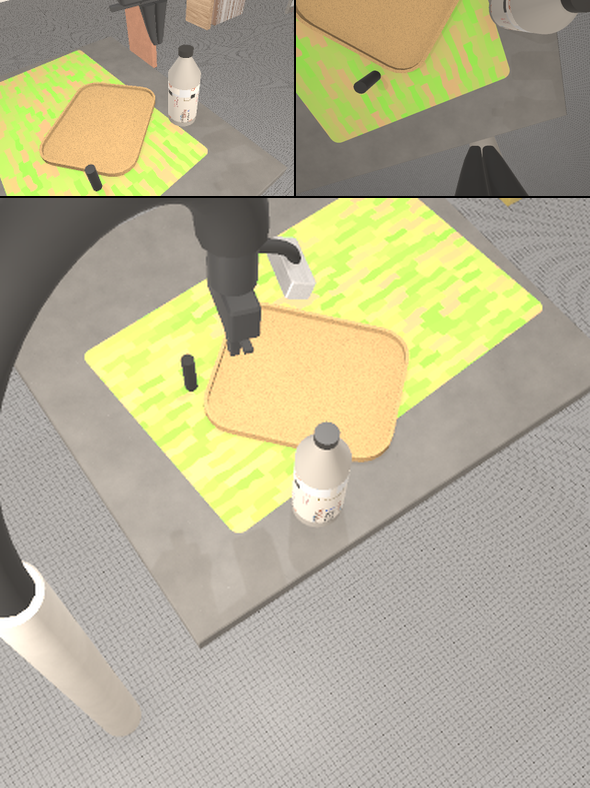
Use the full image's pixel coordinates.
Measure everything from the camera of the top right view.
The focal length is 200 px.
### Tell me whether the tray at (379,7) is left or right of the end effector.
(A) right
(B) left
(B)

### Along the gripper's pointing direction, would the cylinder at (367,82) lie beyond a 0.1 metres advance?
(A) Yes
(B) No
(A)

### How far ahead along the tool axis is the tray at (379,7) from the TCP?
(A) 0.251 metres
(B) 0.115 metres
(A)

